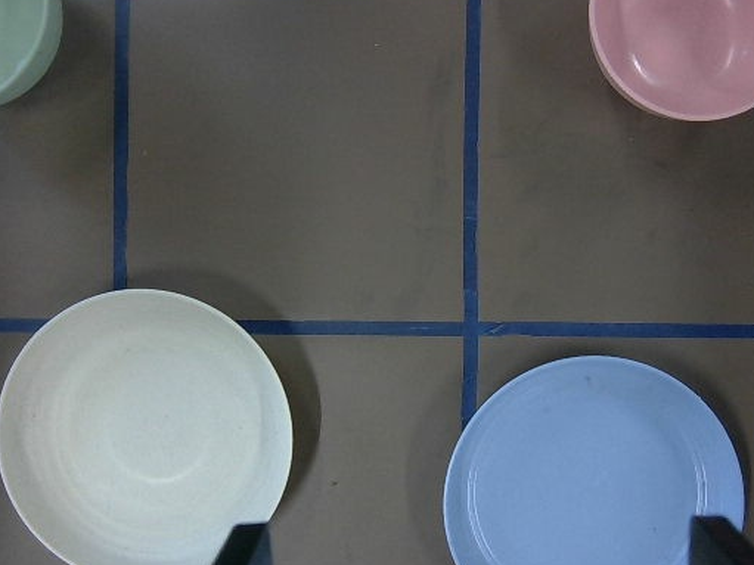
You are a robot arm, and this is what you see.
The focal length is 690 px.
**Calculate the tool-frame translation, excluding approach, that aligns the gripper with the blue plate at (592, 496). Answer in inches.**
Right by 4.0 in; down by 4.7 in.

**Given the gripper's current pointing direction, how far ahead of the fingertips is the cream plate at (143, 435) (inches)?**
12.1 in.

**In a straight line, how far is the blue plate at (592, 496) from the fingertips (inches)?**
13.7 in.

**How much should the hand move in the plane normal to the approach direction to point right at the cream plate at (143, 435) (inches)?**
Left by 8.3 in; down by 3.0 in.

